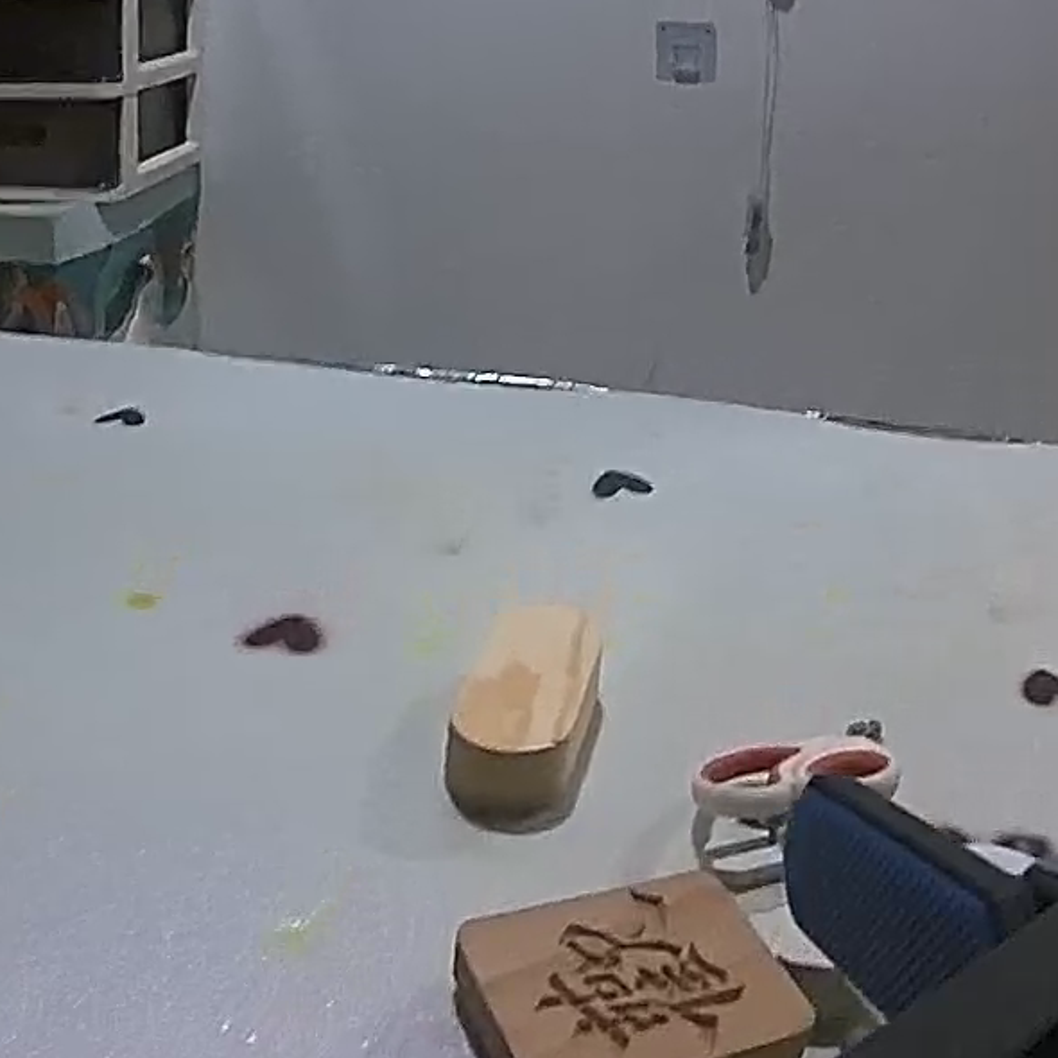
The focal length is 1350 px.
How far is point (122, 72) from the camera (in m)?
1.087
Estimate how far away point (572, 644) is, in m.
0.438
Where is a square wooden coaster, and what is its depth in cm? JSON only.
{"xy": [632, 996], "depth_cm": 30.2}
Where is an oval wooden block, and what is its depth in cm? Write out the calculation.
Location: (528, 718)
Endpoints: (452, 706), (598, 726)
Apparent span = √((598 - 452)² + (726 - 706)²) = 147 px
True span ≈ 4.7 cm
Depth = focal length · true span / apparent span = 1350 · 4.7 / 147 = 43.2 cm
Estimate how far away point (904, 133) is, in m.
1.120
